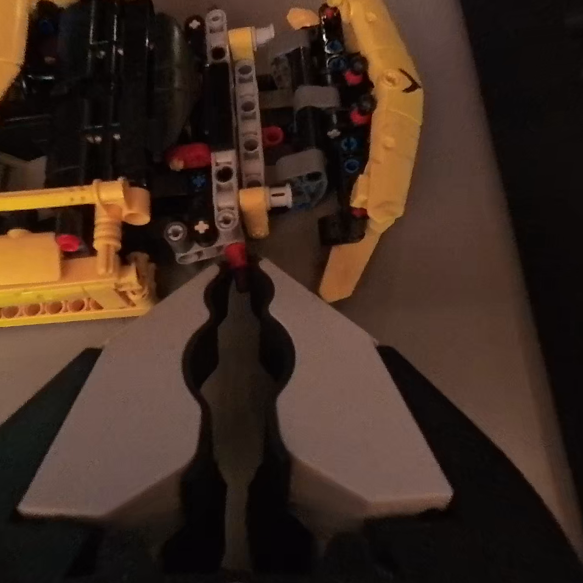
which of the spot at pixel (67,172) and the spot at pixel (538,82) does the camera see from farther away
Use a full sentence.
From the camera's viewpoint, the farther of the spot at pixel (67,172) and the spot at pixel (538,82) is the spot at pixel (538,82).

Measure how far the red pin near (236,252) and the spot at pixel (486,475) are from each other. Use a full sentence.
A string stretched from the red pin near (236,252) to the spot at pixel (486,475) would measure 87 mm.

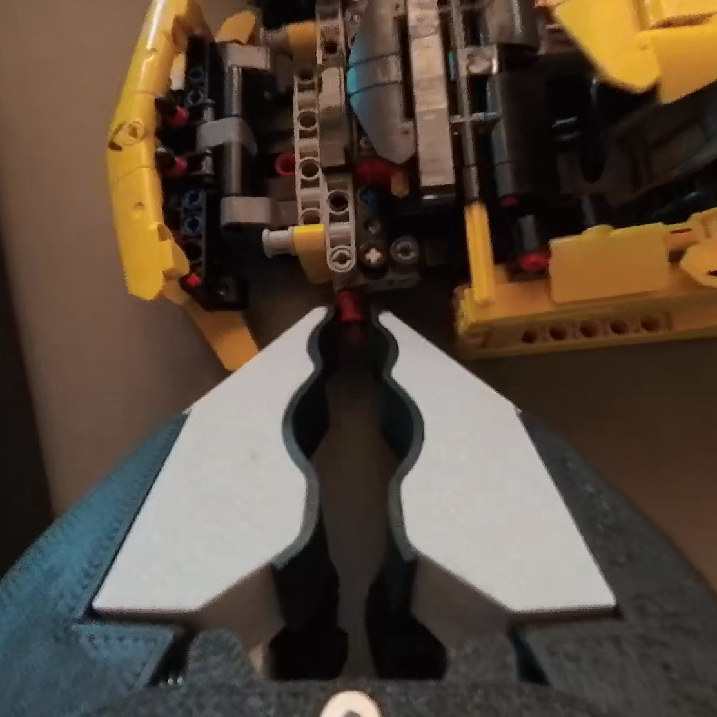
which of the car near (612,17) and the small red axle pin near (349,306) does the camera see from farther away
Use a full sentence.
From the camera's viewpoint, the farther of the car near (612,17) and the small red axle pin near (349,306) is the small red axle pin.

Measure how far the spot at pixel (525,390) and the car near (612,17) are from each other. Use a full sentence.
A string stretched from the spot at pixel (525,390) to the car near (612,17) would measure 88 mm.

